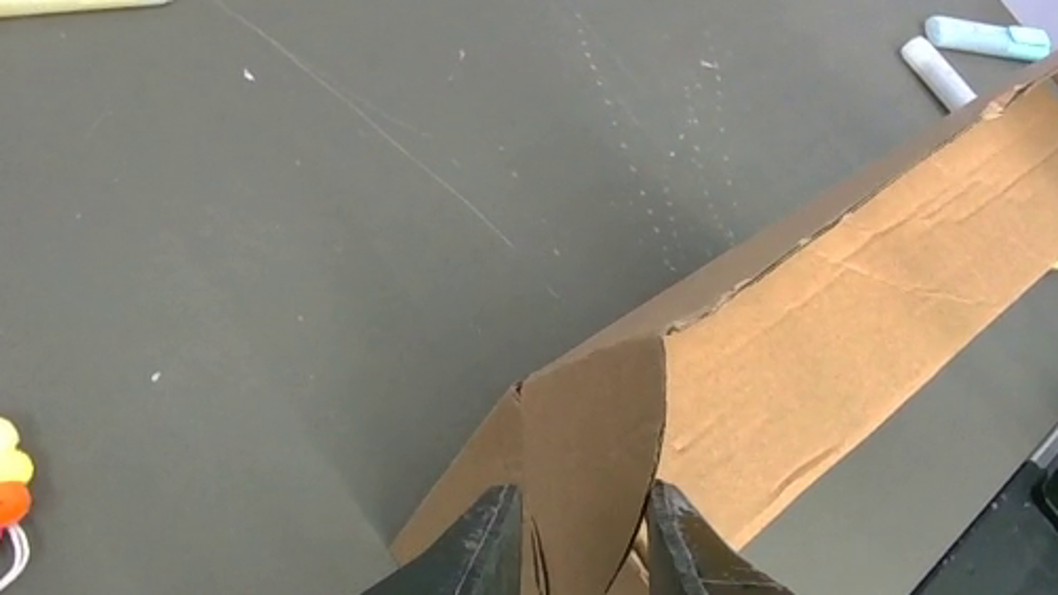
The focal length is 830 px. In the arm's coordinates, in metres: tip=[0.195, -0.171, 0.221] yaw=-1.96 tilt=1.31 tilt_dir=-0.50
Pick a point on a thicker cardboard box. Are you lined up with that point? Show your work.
Thicker cardboard box: at (755, 374)
Going straight down, the gripper lands at: (532, 542)
Error right in the image ≈ 0.056 m
Error up in the image ≈ 0.046 m
Image right, in the arm's axes = (cos(yaw), sin(yaw)) = (cos(-1.96), sin(-1.96)) = (-0.379, -0.925)
Image up, in the arm's axes = (-sin(yaw), cos(yaw)) = (0.925, -0.379)
Move = error right * image right + error up * image up = 0.056 * (-0.379, -0.925) + 0.046 * (0.925, -0.379) = (0.021, -0.069) m
Goal = tip + move = (0.195, -0.171) + (0.021, -0.069) = (0.216, -0.240) m
Distance to move = sqrt(0.021^2 + (-0.069)^2) = 0.072 m
Lined up (within 0.02 m)? 0.072 >= 0.02, so no
